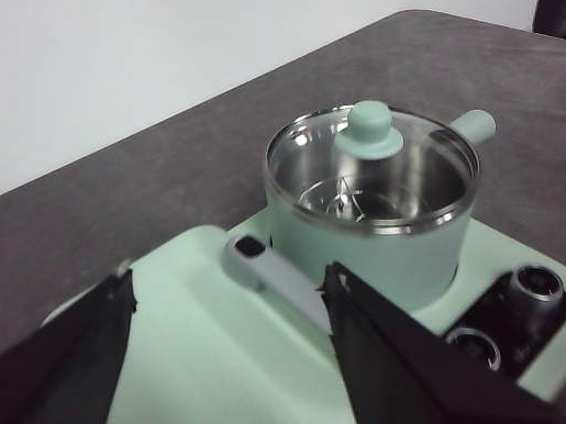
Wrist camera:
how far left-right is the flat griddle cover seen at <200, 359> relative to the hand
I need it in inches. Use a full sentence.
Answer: I need to move sideways to line up with the flat griddle cover seen at <200, 359>, and the move is 0.8 inches to the left.
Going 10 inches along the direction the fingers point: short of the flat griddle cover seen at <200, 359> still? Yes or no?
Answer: No
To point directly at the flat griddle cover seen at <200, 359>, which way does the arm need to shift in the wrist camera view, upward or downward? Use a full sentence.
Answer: The gripper, to aim squarely at the flat griddle cover seen at <200, 359>, must move in the image down.
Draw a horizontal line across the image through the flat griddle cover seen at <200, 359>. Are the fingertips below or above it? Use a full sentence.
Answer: The fingertips appear above the flat griddle cover seen at <200, 359> in the image.
